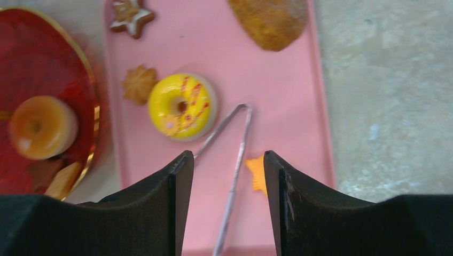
Width across the doughnut at column 183, row 106, please. Report lengths in millimetres. No need to be exact.
67 mm
Work out how far the doughnut at column 183, row 106 is from the pink tray at column 195, row 41. Report lengths in millimetres. No need to be exact.
76 mm
